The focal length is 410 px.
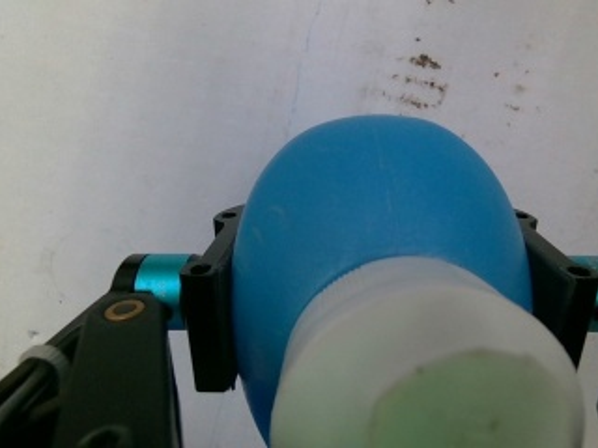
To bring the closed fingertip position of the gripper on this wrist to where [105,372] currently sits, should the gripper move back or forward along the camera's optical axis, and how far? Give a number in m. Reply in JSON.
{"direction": "back", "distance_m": 0.051}

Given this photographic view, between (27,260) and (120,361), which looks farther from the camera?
(27,260)

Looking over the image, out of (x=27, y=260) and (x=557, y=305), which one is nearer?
(x=557, y=305)

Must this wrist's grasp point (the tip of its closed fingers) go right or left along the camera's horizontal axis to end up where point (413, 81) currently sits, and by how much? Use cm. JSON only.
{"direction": "right", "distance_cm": 4.2}

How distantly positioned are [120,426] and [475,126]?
0.706 ft

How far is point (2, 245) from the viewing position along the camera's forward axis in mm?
238

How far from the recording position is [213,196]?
8.97 inches

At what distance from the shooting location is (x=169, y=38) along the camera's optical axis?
215 mm

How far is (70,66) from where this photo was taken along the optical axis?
220 mm

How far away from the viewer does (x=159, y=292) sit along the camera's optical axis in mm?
88

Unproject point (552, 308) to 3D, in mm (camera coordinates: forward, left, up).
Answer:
(80, -53, -18)

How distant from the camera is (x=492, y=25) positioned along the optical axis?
20.4 centimetres

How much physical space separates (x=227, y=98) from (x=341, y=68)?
0.204 feet

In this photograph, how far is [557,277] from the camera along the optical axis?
0.255 feet

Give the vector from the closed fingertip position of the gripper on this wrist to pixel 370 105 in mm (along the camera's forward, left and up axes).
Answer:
(103, -19, 71)

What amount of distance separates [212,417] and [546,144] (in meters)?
0.252

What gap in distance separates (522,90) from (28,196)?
0.900 feet

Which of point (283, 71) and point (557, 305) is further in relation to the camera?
point (283, 71)

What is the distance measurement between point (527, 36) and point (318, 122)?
0.395 ft

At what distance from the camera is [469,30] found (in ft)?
0.675

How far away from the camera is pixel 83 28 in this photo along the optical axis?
216mm

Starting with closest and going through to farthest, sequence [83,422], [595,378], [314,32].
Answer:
[83,422]
[314,32]
[595,378]

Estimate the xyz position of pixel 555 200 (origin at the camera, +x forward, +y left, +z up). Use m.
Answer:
(0.218, -0.146, 0.013)

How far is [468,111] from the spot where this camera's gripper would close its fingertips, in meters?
0.142

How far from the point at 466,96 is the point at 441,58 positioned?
0.078 feet

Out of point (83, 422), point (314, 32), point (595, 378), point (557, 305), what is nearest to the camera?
point (83, 422)

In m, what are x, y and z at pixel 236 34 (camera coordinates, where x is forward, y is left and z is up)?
(0.212, 0.032, 0.098)
